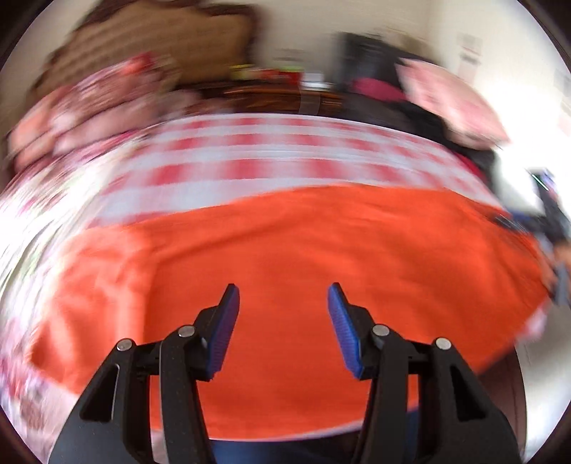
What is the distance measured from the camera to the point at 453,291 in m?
0.169

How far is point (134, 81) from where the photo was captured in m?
0.582

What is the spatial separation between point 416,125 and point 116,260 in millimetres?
1014

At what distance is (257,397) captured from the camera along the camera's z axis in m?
0.110

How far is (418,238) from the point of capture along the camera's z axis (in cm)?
21.2

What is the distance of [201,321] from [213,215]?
0.488 feet

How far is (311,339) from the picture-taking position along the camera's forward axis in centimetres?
14.1

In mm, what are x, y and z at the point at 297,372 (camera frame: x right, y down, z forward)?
(8, 90, 124)

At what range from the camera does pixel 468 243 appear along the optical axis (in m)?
0.213

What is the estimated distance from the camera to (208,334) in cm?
7.4

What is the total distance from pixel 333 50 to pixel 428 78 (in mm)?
681

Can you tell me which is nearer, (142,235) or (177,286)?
(177,286)

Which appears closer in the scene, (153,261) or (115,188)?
(153,261)

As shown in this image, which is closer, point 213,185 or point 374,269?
point 374,269

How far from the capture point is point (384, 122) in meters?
0.666

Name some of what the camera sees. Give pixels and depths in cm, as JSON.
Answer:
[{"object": "pants", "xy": [286, 257], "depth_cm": 18.8}]

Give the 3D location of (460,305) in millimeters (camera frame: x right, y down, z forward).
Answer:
(174, 70, 157)

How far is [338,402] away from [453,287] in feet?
0.526
